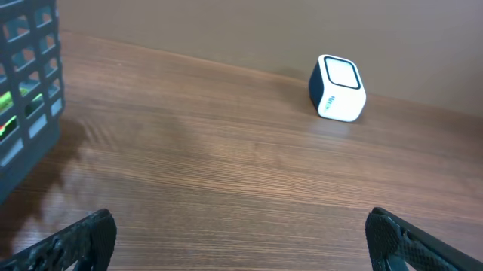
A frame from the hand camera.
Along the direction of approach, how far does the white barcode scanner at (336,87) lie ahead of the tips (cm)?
38.3 cm along the approach axis.
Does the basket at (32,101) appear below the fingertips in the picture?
No.
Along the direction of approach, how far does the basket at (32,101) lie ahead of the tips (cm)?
14.4 cm along the approach axis.
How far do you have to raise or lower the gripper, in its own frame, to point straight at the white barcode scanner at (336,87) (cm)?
Shift 4.8 cm down.
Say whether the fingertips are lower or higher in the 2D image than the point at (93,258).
The fingertips are higher in the 2D image.
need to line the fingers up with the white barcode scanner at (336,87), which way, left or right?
Right, as far as I can tell.
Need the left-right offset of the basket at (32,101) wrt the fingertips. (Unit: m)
Around 0.193 m to the left.
